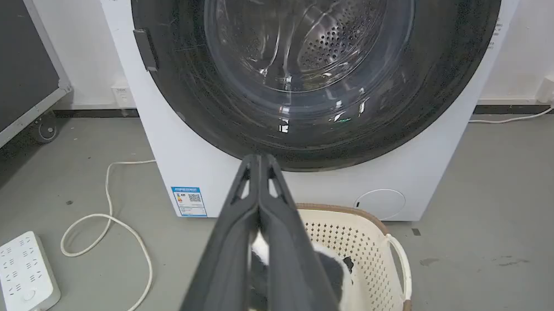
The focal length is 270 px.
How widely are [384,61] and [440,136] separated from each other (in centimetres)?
18.9

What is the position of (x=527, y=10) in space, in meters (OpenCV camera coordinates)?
(0.810, -0.469, 0.844)

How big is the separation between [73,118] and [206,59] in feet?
3.705

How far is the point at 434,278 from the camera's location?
1.968ft

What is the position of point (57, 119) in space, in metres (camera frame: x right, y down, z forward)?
(-1.022, -0.168, 1.195)

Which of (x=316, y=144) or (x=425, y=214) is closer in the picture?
(x=316, y=144)

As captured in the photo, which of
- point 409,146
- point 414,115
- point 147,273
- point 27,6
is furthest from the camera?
point 27,6

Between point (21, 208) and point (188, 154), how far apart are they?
0.664m

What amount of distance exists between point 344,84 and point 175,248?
1.781ft

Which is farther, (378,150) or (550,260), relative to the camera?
(550,260)

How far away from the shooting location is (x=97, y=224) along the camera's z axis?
724mm

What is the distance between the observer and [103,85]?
42.76 inches

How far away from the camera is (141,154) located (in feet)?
3.152

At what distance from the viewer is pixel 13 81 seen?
830 millimetres

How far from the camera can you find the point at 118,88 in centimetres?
107.1

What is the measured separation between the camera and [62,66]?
1.031 m

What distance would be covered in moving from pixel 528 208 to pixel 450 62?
0.628 metres

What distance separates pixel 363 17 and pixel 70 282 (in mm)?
822

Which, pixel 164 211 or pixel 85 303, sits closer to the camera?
pixel 85 303

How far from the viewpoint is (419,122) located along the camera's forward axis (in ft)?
1.425

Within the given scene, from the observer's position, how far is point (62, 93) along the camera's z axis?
1047 millimetres

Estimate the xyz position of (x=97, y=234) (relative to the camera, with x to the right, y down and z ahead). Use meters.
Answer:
(-0.478, 0.212, 0.699)

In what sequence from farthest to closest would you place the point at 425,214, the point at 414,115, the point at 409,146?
1. the point at 425,214
2. the point at 409,146
3. the point at 414,115
